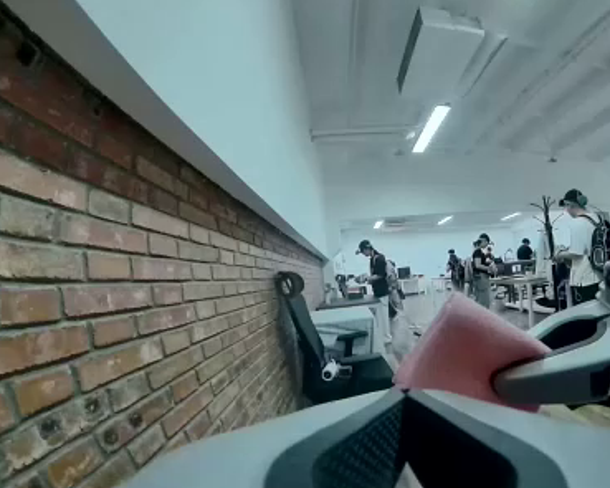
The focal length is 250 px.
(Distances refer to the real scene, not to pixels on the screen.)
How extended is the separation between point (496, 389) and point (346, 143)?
381.7 cm

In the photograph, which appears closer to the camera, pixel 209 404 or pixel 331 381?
pixel 209 404

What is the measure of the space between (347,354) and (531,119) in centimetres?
439.5

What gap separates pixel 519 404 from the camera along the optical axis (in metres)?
0.103

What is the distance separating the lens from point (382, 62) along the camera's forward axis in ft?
7.510

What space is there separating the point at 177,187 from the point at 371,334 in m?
1.653

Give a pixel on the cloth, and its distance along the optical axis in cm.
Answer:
(460, 346), 13.0 cm

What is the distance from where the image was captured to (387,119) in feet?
10.402

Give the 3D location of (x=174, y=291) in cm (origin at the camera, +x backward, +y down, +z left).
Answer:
(-69.0, 12.1, 36.0)

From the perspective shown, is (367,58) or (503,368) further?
(367,58)

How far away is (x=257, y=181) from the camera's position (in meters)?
1.036

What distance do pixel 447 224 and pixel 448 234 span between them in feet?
0.670

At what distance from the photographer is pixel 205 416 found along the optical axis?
65.6 cm

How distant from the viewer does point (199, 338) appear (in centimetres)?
75.2

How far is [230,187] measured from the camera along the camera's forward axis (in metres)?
0.956

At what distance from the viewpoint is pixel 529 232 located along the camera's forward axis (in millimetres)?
3490

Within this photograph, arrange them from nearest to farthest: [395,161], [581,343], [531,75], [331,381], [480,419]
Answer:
[480,419] < [581,343] < [331,381] < [531,75] < [395,161]

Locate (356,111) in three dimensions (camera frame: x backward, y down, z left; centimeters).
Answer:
(-308.7, -174.1, -57.2)
